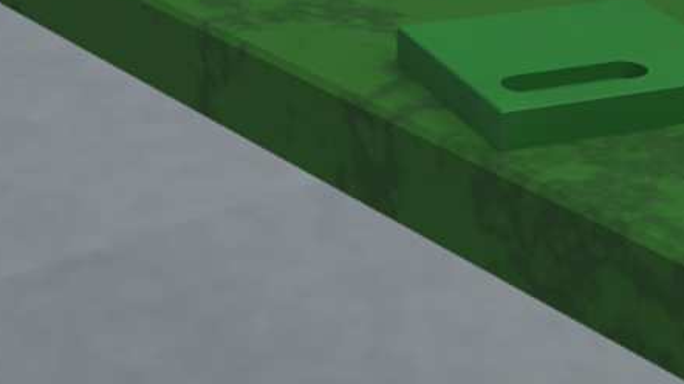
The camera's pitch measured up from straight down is 65°.
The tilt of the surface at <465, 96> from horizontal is 90°.
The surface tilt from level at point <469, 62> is 0°.
